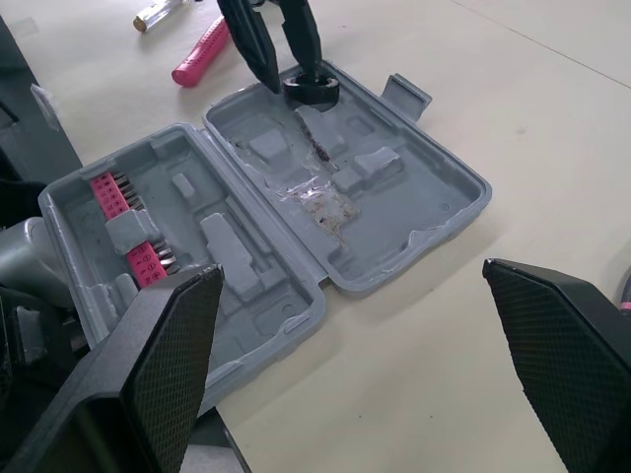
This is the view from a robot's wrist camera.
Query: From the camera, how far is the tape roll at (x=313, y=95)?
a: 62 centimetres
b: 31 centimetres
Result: b
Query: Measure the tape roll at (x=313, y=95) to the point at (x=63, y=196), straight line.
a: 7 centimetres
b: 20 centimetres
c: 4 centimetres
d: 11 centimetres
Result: b
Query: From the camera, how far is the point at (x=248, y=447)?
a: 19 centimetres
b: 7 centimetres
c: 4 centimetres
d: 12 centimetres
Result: a
